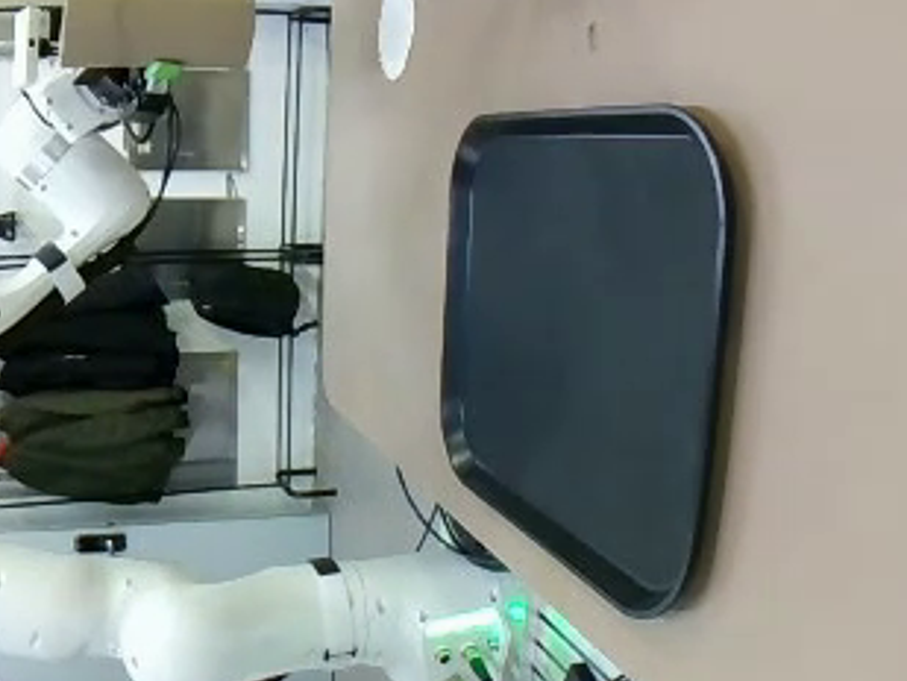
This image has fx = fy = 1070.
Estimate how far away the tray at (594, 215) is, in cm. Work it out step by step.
Physical span ~ 26.5 cm
Edges: (574, 570), (598, 110)
Span in pixels = sqrt((598 - 574)**2 + (570 - 110)**2) = 461 px
Depth = focal length * physical span / span in pixels = 1070 * 26.5 / 461 = 61.5 cm
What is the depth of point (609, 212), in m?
0.570
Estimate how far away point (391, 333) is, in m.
0.961
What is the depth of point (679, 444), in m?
0.524
